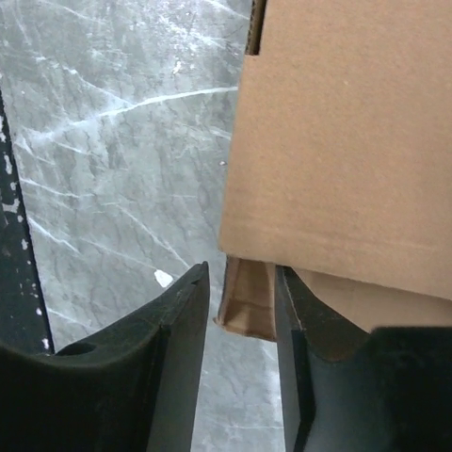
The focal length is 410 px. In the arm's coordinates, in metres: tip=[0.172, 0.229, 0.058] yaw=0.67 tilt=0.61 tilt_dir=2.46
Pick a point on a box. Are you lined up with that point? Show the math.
Box: at (440, 160)
Spot straight below the gripper: (247, 265)
Error right in the image: about 0.060 m
Error up in the image: about 0.045 m
Image right, in the arm's axes = (cos(yaw), sin(yaw)) = (cos(0.67), sin(0.67)) = (0.784, 0.621)
Image up, in the arm's axes = (-sin(yaw), cos(yaw)) = (-0.621, 0.784)
Move = error right * image right + error up * image up = 0.060 * (0.784, 0.621) + 0.045 * (-0.621, 0.784) = (0.019, 0.073) m
Target = tip + move = (0.172, 0.229) + (0.019, 0.073) = (0.191, 0.302) m
Distance to move = sqrt(0.019^2 + 0.073^2) = 0.075 m
Lined up (within 0.02 m)? 0.075 >= 0.02, so no
